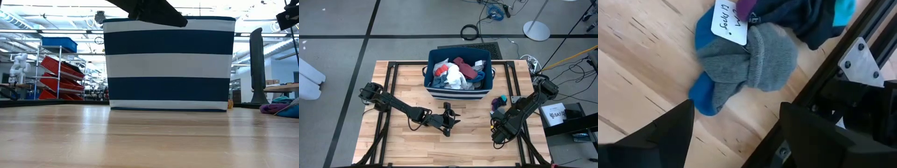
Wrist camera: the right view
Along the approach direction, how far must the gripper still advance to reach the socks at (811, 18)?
Looks like 9.6 centimeters.
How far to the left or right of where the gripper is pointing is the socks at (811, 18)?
Something like 8.2 centimeters to the right.
